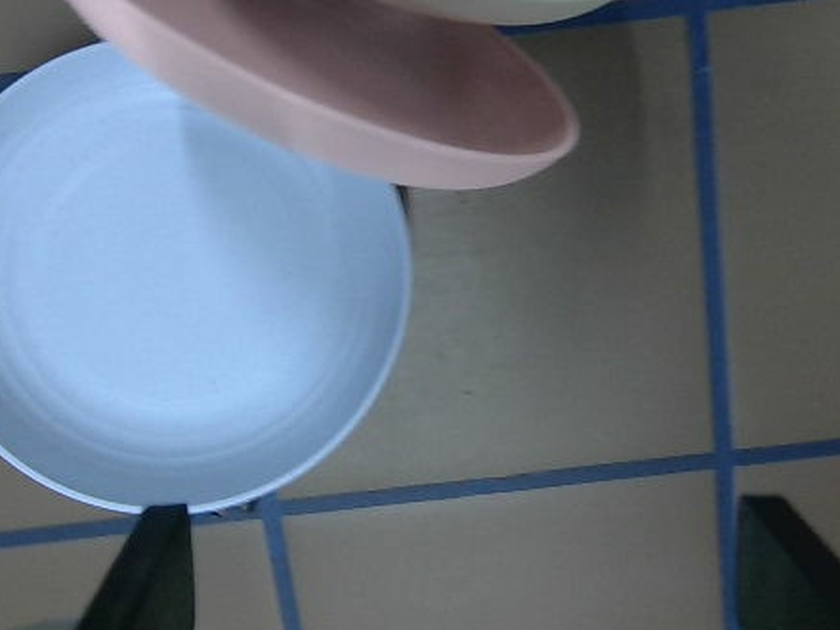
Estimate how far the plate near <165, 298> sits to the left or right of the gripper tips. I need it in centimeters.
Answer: Left by 12 centimeters
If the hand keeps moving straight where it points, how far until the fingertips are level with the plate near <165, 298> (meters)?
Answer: 0.26 meters
